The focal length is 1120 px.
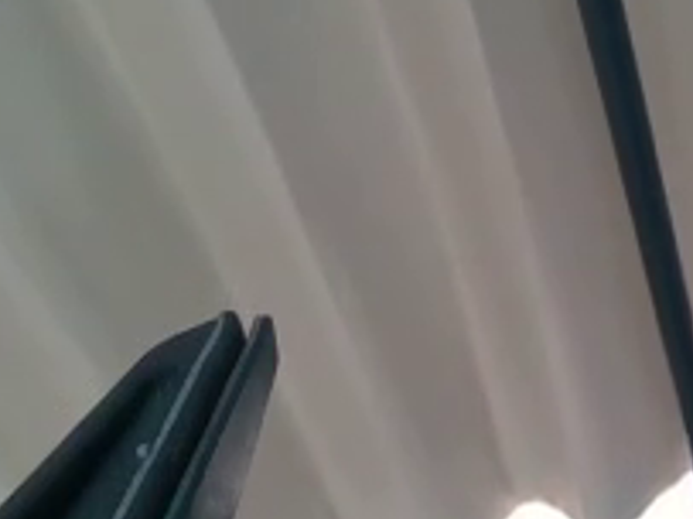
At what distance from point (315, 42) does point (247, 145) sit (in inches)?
3.51

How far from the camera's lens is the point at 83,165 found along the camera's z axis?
2.809 feet

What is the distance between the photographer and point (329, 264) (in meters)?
0.87

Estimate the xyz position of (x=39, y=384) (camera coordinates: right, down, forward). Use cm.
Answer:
(-23.7, 10.3, 95.2)

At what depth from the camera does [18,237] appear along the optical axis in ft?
2.89

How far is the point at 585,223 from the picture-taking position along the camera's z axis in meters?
0.84

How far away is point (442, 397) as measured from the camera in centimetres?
93.8

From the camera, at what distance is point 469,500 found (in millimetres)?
1004

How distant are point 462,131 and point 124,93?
23.0cm

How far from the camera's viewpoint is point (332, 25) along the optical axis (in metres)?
0.78

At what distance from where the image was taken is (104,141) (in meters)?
0.85

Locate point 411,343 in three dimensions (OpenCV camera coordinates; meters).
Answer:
(0.054, 0.068, 0.909)

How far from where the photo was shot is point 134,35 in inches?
31.32

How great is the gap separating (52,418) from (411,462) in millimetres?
294

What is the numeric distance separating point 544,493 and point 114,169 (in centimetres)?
45.5

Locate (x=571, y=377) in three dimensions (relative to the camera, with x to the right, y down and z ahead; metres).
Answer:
(0.183, 0.095, 0.894)

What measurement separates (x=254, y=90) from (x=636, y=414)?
411mm
